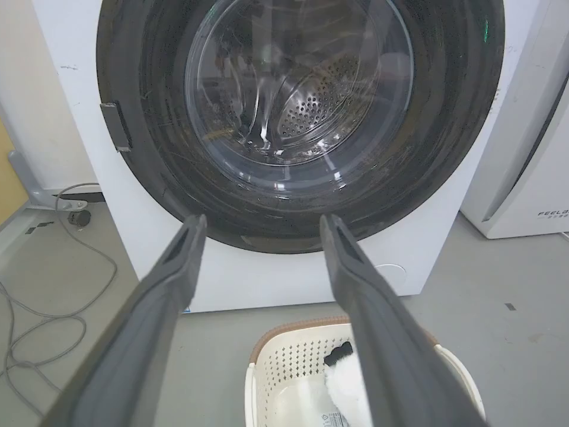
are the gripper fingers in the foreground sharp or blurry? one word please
blurry

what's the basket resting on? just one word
floor

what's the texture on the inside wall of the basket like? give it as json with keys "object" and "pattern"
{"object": "basket", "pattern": "rows of small holes"}

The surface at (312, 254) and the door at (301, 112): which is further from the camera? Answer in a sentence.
Of the two, the surface at (312, 254) and the door at (301, 112), the farther is the surface at (312, 254).

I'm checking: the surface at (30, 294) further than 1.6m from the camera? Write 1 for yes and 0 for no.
0

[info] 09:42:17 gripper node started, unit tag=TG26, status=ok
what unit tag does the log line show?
the unit tag in the log is TG26.

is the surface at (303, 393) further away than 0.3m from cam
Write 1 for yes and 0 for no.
1

